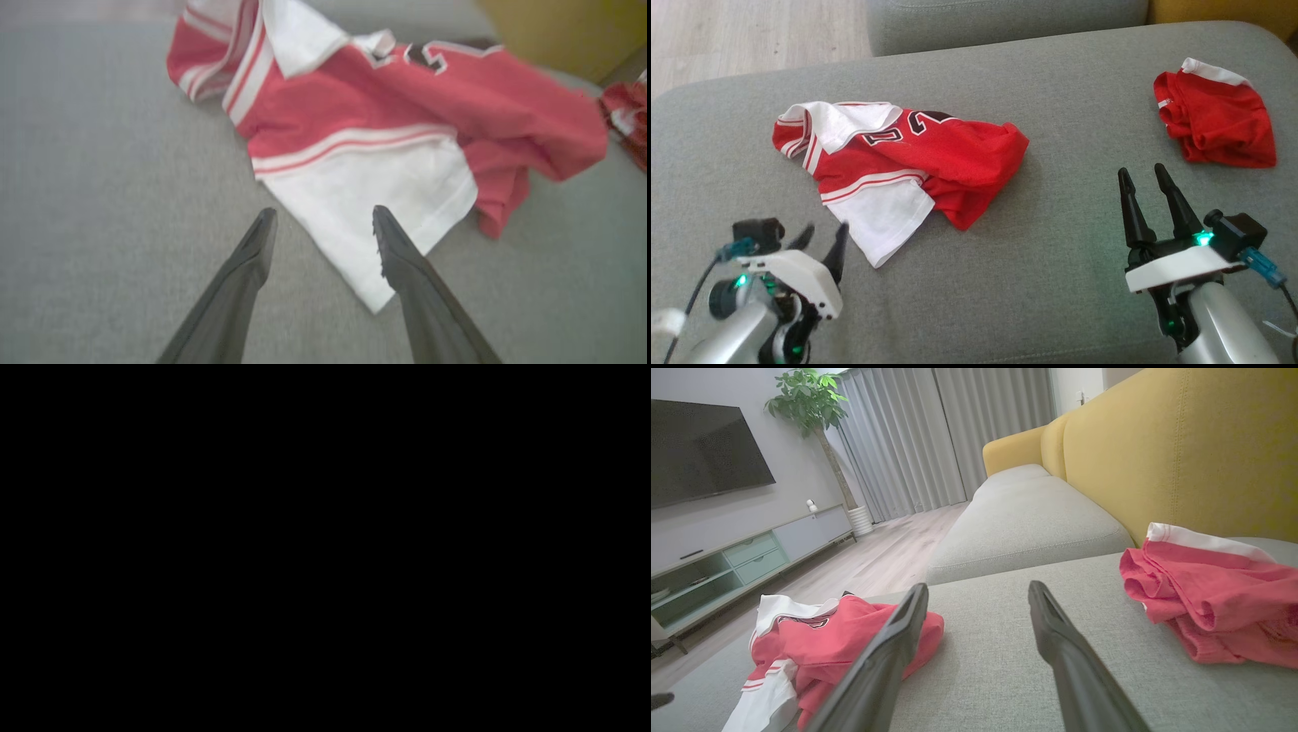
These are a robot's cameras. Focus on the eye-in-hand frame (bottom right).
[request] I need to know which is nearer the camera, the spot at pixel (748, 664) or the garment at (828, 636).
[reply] the garment at (828, 636)
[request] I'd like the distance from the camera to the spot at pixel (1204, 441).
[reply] 0.416 m
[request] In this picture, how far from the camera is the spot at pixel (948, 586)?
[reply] 0.463 m
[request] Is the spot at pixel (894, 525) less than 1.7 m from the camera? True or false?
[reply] false
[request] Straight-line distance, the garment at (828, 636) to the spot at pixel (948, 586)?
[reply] 0.246 m
